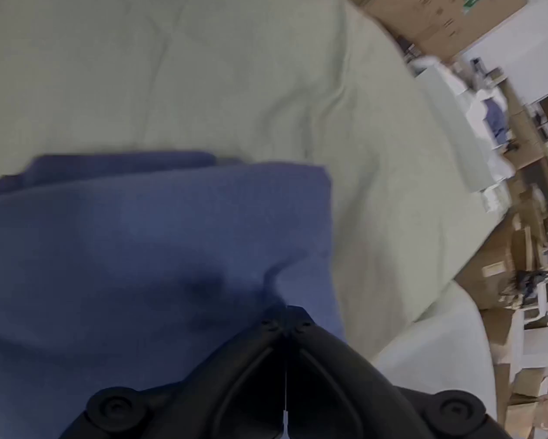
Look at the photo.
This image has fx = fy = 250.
Input: How much deeper does point (449, 115) sit in the image than point (143, 28)?
Output: 217 mm.
Input: What is the distance between the camera and point (240, 213)?
Output: 145 mm.
Input: Does point (170, 85) lie beyond 66 mm of the camera? Reply YES or NO.
Output: YES.
Input: Estimate depth: point (382, 17).
Output: 466 mm.
Input: Which sits further from the lens, point (180, 333) or point (502, 260)?
Output: Point (502, 260).
